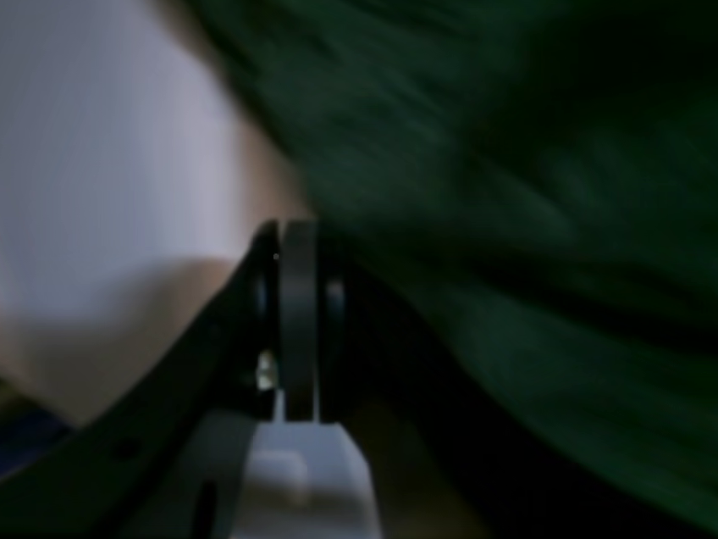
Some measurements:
depth to the spot at (162, 247) (cm): 15.3
the spot at (61, 17) camera distance (cm): 15.3
farther from lens, the spot at (301, 381) or the green fabric seen at (569, 227): green fabric seen at (569, 227)
the spot at (182, 39) depth from viewpoint (cm): 14.6
the spot at (629, 190) range from camera (cm): 12.7
